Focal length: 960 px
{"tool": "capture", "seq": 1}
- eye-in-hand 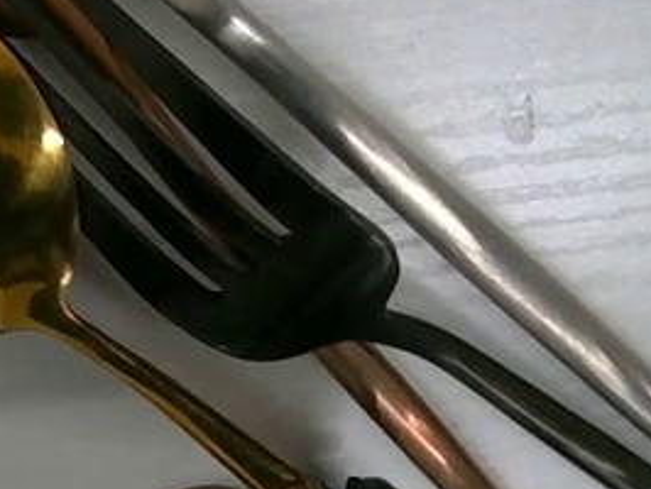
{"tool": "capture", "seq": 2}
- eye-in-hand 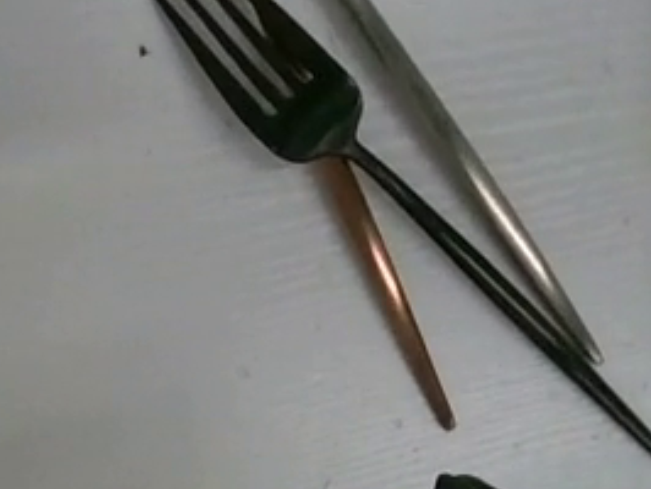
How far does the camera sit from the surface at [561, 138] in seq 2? Roughly 11.3 inches
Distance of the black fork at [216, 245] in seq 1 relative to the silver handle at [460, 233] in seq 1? Roughly 1.5 inches
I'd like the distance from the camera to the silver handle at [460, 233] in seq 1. Roughly 5.4 inches
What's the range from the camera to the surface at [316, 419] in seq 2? Roughly 11.2 inches
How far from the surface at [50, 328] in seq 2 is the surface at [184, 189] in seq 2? Roughly 2.1 inches
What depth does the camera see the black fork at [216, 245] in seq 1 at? Roughly 4.5 inches
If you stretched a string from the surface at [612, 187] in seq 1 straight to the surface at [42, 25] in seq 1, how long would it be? Roughly 3.2 inches
